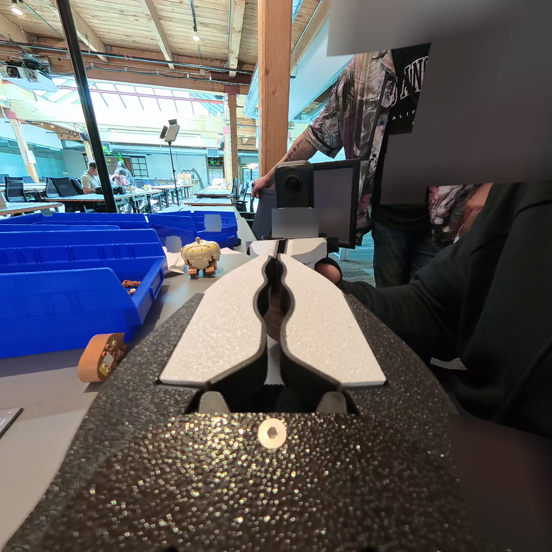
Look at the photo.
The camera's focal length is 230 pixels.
**Which is farther away in this picture, the point at 59,292 or the point at 445,387?**
The point at 445,387

**Which is farther away in this picture, the point at 457,236 or the point at 273,375?**
The point at 457,236

**Which is farther away in this picture, the point at 92,57 or the point at 32,324?**
The point at 92,57

